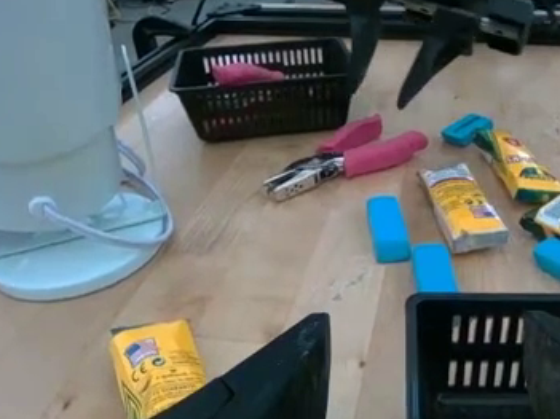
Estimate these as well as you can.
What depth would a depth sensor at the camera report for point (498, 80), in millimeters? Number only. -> 560
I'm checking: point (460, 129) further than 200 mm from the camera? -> Yes.
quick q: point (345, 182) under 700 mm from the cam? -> Yes.
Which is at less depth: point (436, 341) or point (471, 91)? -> point (436, 341)
